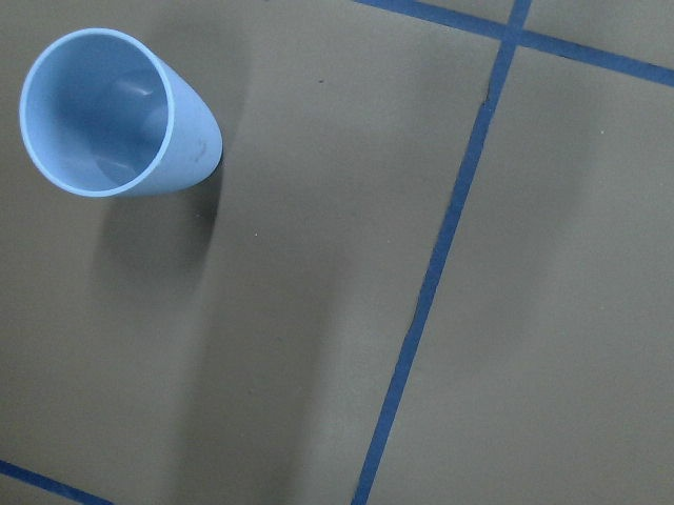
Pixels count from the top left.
What distance is the point at (x=429, y=413) from the camera at in centimeters? Round it.
Answer: 33
Pick the nearer of the point at (x=651, y=186) and the point at (x=8, y=409).
Answer: point at (x=651, y=186)
From where this photo was taken, how far away is the point at (x=57, y=244) in centimeters? Round it.
Answer: 35
does the point at (x=457, y=399) exceed 60cm in distance from the camera
Write 1 for yes and 0 for no.
Answer: 0
Find the distance between the point at (x=623, y=244) and the camera. In centimeters, please. Round it.
Answer: 31
Depth of the point at (x=566, y=123) from the viewer in centimeters? Round it.
Answer: 31
Give the 3D distance separating the point at (x=8, y=409) and the point at (x=566, y=123). In centimeters, please. Round it.
Answer: 44
Length of the straight line joining the point at (x=57, y=244) and the point at (x=429, y=413) in centimeters? Round it.
Answer: 29
